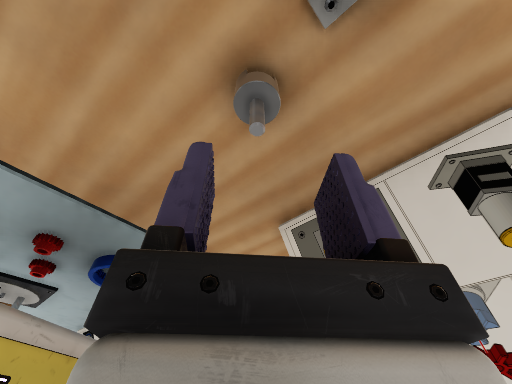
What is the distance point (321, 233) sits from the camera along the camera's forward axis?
0.127 metres

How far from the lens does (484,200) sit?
0.791 feet

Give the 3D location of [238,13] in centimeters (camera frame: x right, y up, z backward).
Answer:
(-1.3, 13.7, -18.6)

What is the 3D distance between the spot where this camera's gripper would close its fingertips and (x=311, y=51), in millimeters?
138

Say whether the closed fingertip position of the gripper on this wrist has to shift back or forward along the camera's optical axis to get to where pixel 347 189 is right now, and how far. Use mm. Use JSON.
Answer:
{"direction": "back", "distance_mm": 29}

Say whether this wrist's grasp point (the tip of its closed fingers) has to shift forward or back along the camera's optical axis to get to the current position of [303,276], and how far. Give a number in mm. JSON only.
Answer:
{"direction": "back", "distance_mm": 66}

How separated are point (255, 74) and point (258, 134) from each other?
0.191ft

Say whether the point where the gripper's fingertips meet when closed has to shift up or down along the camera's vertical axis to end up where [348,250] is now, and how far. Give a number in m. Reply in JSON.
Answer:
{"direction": "down", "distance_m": 0.032}

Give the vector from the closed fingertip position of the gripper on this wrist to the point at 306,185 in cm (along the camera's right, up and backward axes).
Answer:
(5.9, 0.0, -18.5)

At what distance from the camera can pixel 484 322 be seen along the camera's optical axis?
23.3 centimetres

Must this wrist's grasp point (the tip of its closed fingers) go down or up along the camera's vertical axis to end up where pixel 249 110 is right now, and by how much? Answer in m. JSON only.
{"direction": "up", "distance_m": 0.061}

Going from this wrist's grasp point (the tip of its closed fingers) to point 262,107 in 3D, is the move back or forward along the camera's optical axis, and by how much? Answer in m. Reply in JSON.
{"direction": "forward", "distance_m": 0.062}

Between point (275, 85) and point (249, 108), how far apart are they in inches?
1.12

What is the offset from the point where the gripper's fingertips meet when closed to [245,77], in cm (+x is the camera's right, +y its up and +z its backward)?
(-1.6, 8.6, -7.0)

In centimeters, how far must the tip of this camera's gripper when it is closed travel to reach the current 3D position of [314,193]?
20.9

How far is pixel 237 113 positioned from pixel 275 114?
3.3cm

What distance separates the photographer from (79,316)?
679 mm

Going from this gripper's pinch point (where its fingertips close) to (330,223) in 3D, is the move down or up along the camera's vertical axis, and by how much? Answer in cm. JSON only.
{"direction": "down", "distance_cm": 2.4}

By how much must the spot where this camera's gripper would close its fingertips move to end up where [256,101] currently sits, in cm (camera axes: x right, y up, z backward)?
(-0.7, 6.5, -6.5)

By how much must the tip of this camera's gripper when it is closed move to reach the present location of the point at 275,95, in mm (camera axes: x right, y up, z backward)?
(9, 70, -68)
